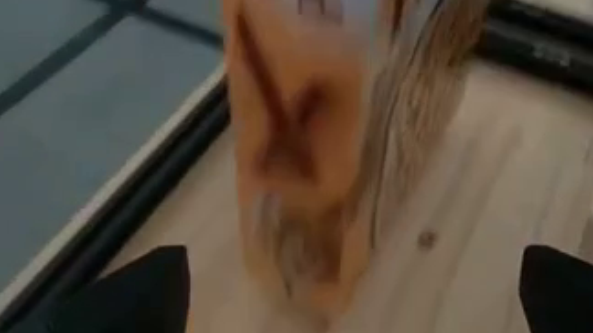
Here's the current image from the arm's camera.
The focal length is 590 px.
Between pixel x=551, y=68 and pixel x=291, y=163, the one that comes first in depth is pixel x=291, y=163.
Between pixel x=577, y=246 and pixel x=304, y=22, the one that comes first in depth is pixel x=304, y=22.
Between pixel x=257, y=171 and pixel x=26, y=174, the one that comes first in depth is pixel x=257, y=171.
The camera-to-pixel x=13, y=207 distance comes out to 144 cm.
